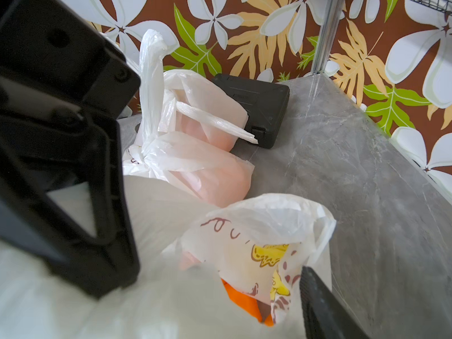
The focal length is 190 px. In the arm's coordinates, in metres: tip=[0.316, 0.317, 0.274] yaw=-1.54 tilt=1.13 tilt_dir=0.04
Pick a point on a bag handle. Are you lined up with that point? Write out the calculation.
Bag handle: at (198, 114)
Spot straight below the gripper: (251, 312)
Error right in the picture ≈ -0.093 m
Error up in the picture ≈ 0.254 m
Picture right, in the arm's axes = (cos(yaw), sin(yaw)) = (cos(-1.54), sin(-1.54)) = (0.031, -1.000)
Picture up, in the arm's axes = (-sin(yaw), cos(yaw)) = (1.000, 0.031)
Move = error right · picture right + error up · picture up = -0.093 · (0.031, -1.000) + 0.254 · (1.000, 0.031) = (0.251, 0.101) m
New position = tip + move = (0.316, 0.317) + (0.251, 0.101) = (0.567, 0.418) m
Distance to move = √(0.251² + 0.101²) = 0.271 m
Lined up (within 0.02 m)? 0.271 ≥ 0.02, so no
